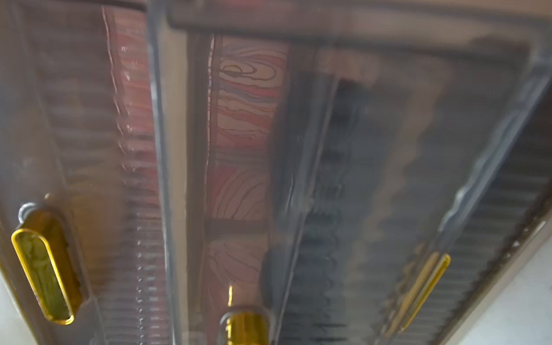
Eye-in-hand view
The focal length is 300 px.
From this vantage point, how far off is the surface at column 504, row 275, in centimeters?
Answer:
Depth: 13.7 cm.
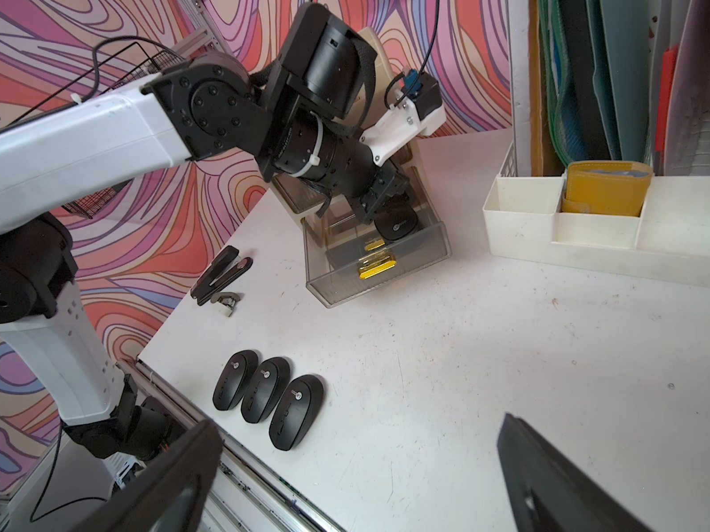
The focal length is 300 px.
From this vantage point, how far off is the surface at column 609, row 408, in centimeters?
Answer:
Depth: 30.3 cm.
